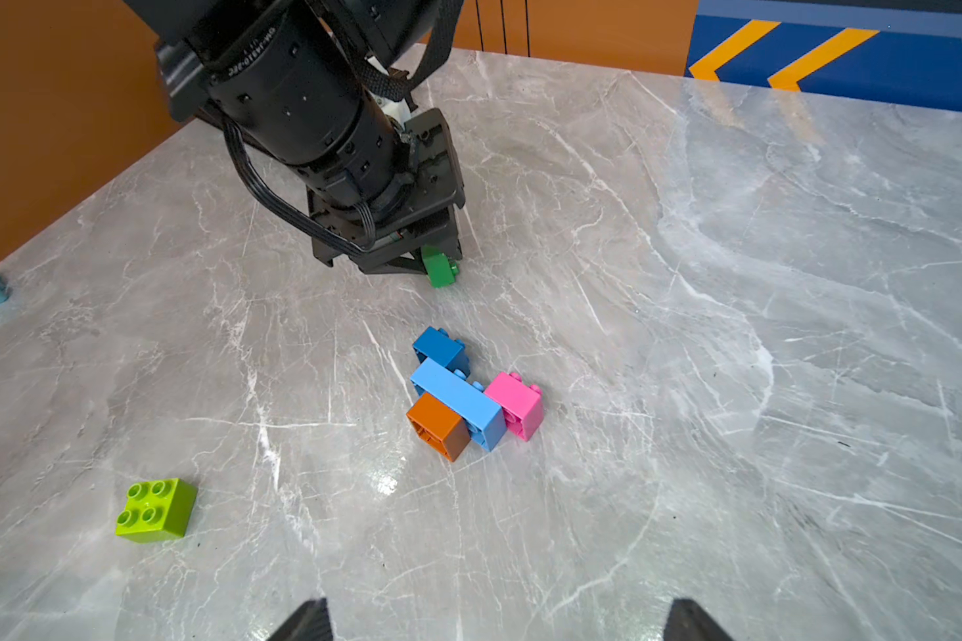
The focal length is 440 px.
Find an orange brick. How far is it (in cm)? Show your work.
Position in the image: (440, 428)
Endpoints: (412, 405), (465, 446)
Size in the image = √((465 − 412)² + (446 − 405)²) = 67 px
Physical size ≈ 4.1 cm
Distance from the camera = focal length × physical size / size in the image = 440 × 4.1 / 67 = 26.9 cm
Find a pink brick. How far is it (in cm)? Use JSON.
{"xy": [519, 398], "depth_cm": 27.3}
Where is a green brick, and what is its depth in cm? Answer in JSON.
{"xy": [160, 502], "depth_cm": 28.0}
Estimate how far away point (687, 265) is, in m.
0.354
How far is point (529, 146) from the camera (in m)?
0.466
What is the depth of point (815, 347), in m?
0.302
